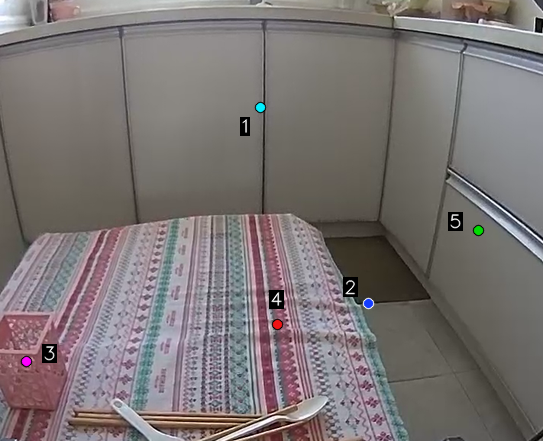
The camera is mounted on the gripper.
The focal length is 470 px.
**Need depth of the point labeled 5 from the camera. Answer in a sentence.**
The distance from the camera to the point labeled 5 is 39.2 inches.

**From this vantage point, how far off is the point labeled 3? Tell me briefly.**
The depth of the point labeled 3 is 17.9 inches.

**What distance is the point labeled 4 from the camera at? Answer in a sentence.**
Seen from the camera, the point labeled 4 lies at a depth of 26.8 inches.

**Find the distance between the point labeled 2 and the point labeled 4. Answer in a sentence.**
The actual distance between the point labeled 2 and the point labeled 4 is close to 26.7 inches.

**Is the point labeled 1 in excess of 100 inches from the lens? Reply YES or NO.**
NO

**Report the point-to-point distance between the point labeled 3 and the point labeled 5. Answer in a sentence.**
The real-world distance between the point labeled 3 and the point labeled 5 is approximately 36.7 inches.

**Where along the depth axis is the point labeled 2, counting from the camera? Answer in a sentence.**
In this image, the depth of the point labeled 2 is roughly 51.1 inches.

